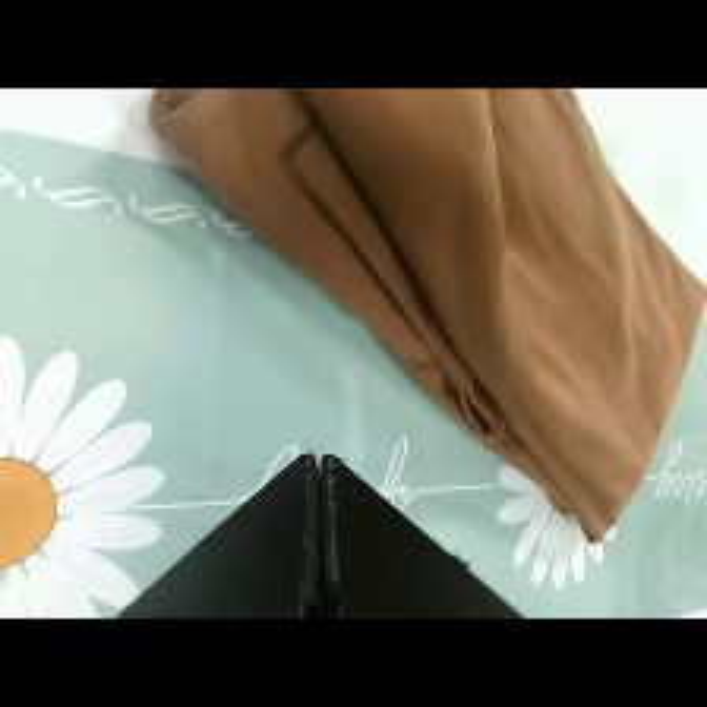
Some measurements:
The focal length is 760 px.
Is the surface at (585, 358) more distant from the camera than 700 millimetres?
No
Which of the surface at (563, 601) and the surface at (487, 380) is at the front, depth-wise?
The surface at (487, 380)
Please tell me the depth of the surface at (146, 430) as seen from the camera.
296 millimetres
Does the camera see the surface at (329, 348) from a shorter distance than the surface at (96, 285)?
No
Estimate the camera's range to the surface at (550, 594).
439 millimetres
